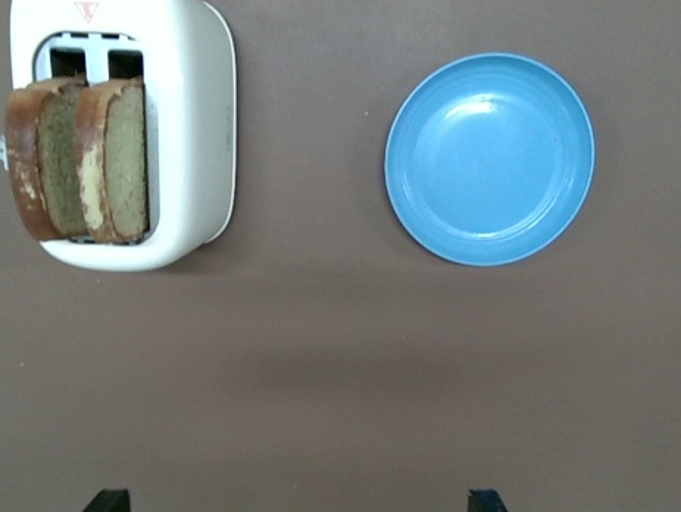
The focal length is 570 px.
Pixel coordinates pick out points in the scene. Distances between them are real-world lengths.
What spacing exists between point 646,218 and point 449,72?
24.9cm

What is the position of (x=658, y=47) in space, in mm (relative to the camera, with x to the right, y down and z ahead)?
(298, -195, 543)

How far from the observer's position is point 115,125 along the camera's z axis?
1.203ft

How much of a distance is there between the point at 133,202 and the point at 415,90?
0.273m

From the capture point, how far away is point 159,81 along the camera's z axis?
0.407 metres

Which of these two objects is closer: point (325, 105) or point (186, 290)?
point (325, 105)

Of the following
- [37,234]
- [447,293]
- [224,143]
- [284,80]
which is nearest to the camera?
[37,234]

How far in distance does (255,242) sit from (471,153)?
235mm

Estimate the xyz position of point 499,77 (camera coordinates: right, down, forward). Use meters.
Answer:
(0.149, -0.167, 0.543)

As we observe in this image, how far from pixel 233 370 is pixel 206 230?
19.6 cm

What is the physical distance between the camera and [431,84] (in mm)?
538

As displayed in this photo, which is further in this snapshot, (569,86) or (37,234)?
(569,86)

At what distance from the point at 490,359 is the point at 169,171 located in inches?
15.24

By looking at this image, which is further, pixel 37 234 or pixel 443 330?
pixel 443 330

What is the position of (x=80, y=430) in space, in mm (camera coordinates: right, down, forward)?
(-303, 203, 648)

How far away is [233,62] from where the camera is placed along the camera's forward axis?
0.538m

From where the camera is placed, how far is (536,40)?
54.5 centimetres

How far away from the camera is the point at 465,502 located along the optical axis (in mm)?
650

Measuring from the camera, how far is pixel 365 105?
562 mm

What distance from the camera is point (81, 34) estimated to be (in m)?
0.406

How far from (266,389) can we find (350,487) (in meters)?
0.156

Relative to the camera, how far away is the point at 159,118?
1.353 feet

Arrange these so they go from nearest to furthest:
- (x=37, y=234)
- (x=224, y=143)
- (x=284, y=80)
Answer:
(x=37, y=234) < (x=224, y=143) < (x=284, y=80)
